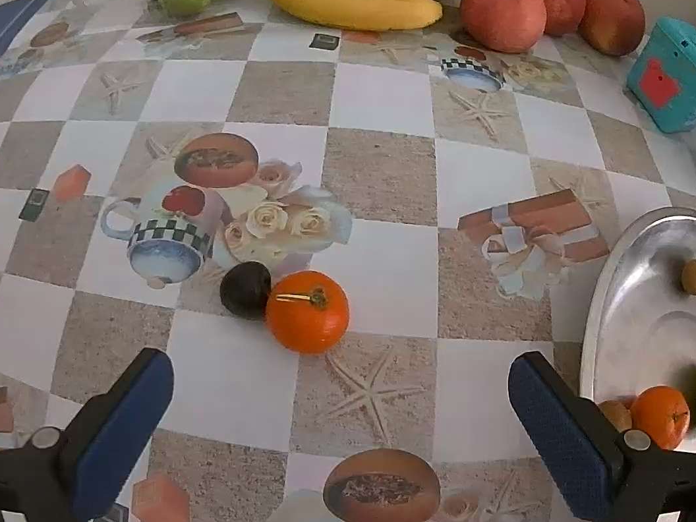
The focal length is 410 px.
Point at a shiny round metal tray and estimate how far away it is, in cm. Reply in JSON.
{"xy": [650, 333], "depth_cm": 18.9}
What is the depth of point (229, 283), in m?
0.182
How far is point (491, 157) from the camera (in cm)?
24.0
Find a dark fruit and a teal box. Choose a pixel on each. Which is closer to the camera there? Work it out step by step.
Dark fruit: at (248, 282), depth ≈ 18.0 cm
Teal box: at (668, 74), depth ≈ 23.8 cm
Comparison: 18.0 < 23.8
Closer: dark fruit
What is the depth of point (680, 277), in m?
0.203
